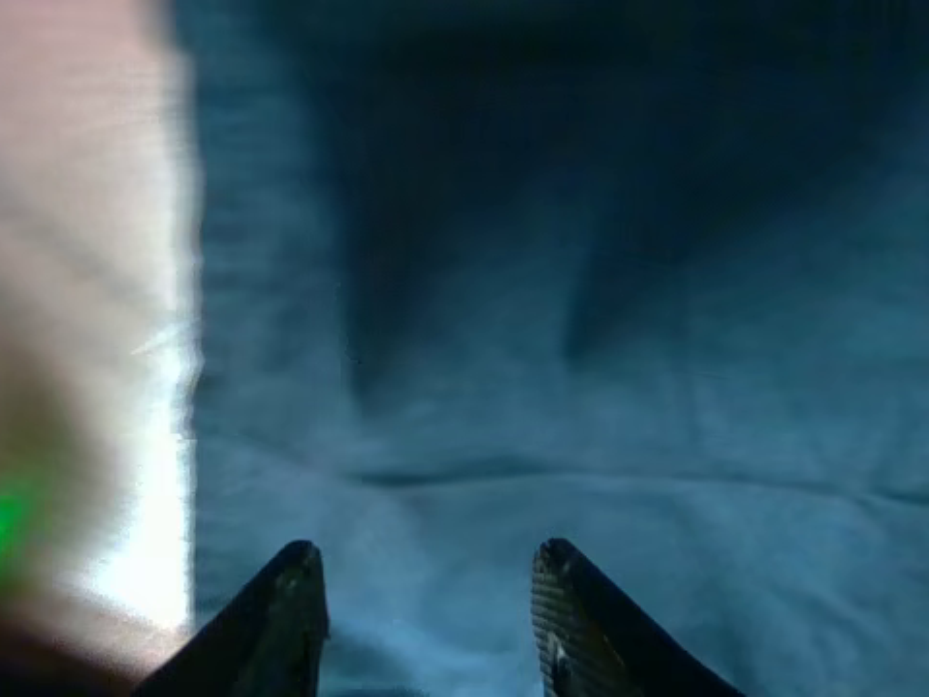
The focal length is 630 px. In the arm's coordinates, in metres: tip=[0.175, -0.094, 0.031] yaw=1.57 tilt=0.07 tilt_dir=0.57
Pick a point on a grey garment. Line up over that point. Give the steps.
Grey garment: at (624, 279)
Spot straight below the gripper: (417, 407)
Offset right in the picture ≈ 0.039 m
Offset up in the picture ≈ 0.030 m
Picture right, in the arm's axes = (cos(yaw), sin(yaw)) = (cos(1.57), sin(1.57)) = (0.001, 1.000)
Picture up, in the arm's axes = (-sin(yaw), cos(yaw)) = (-1.000, 0.001)
Move = offset right × picture right + offset up × picture up = 0.039 × (0.001, 1.000) + 0.030 × (-1.000, 0.001) = (-0.030, 0.039) m
Target = tip + move = (0.175, -0.094) + (-0.030, 0.039) = (0.145, -0.055) m
Length of the move = √((-0.030)² + 0.039²) = 0.049 m
Lined up before the move (within 0.02 m)? 0.049 ≥ 0.02, so no
